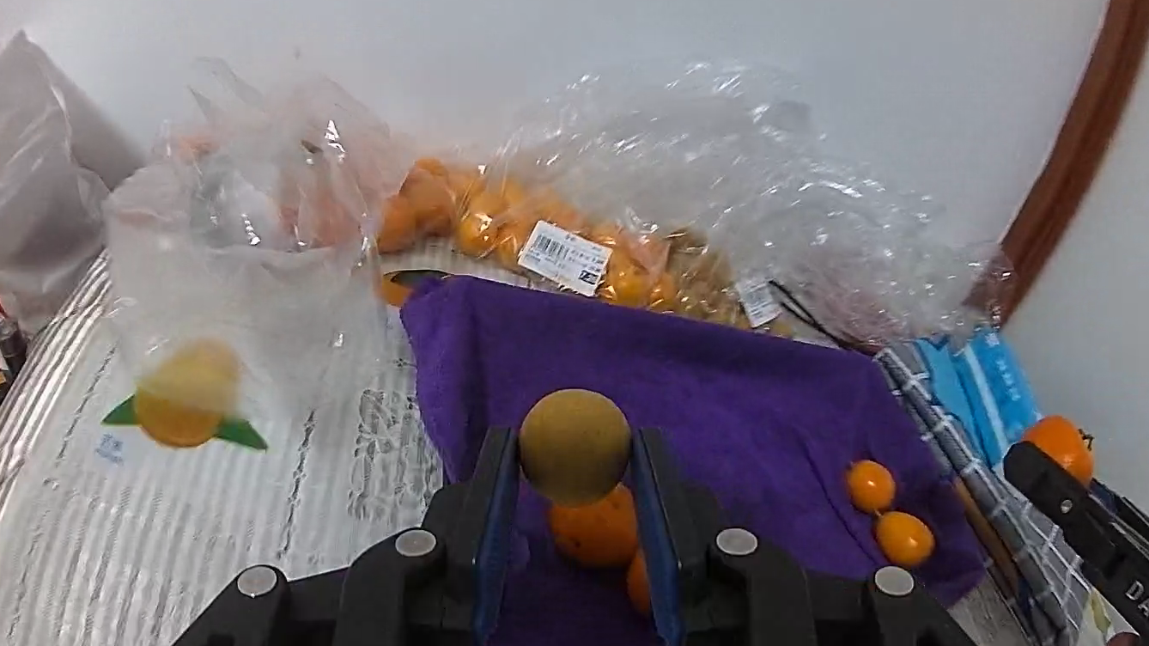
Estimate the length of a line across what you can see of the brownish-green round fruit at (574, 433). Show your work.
Actual span: about 2.7 cm
Endpoints: (574, 389), (574, 506)
Span in the image = 506 - 389 = 117 px
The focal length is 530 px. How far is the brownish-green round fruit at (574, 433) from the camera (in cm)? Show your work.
Distance = focal length * actual span / span in the image = 530 * 2.7 / 117 = 12.2 cm
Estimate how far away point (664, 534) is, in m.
0.081
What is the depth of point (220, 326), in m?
0.239
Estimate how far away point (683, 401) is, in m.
0.318
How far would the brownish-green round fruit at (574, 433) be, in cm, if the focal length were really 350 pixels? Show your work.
Distance = focal length * actual span / span in the image = 350 * 2.7 / 117 = 8.1 cm
